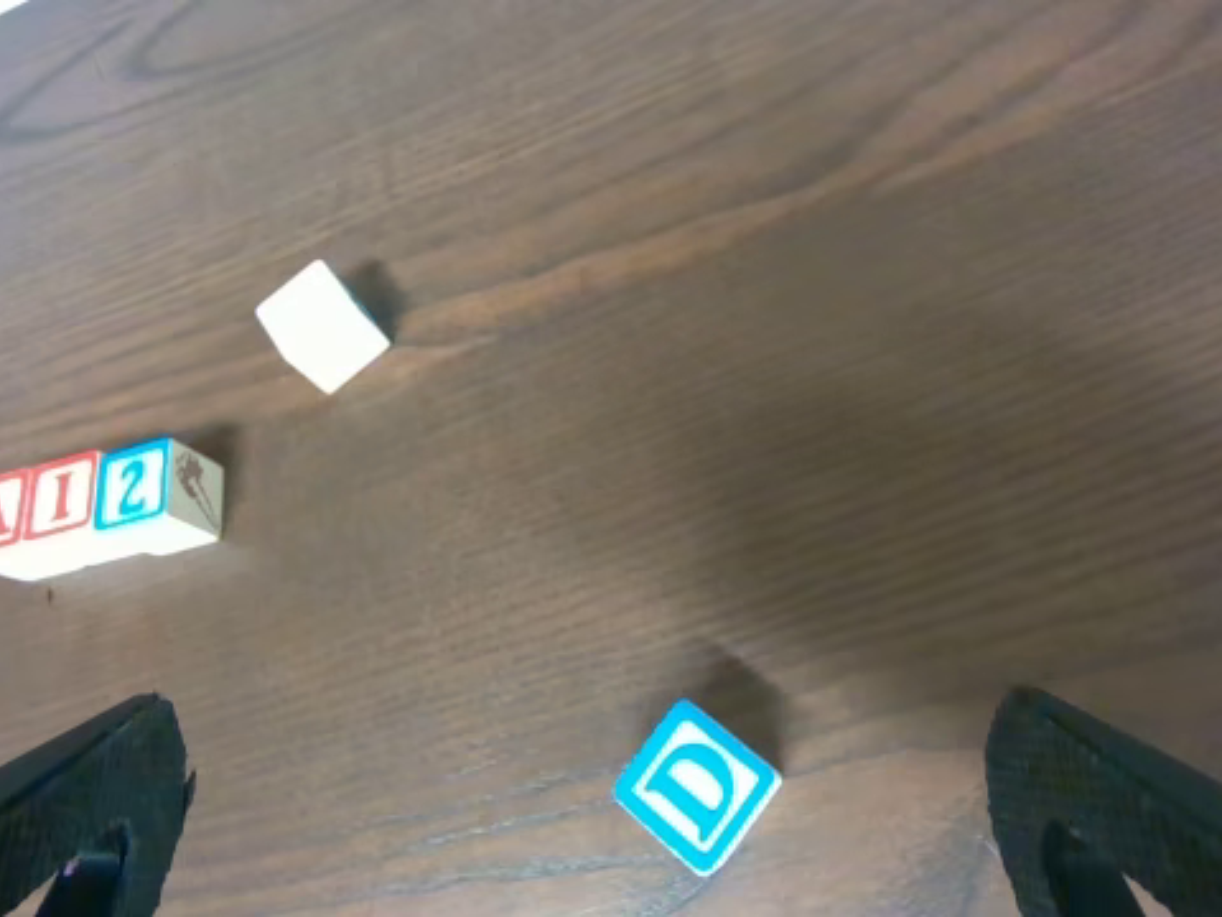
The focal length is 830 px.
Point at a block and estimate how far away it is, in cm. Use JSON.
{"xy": [696, 788], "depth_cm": 19.9}
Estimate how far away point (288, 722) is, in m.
0.266
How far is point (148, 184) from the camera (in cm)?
38.7
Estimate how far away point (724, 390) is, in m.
0.268
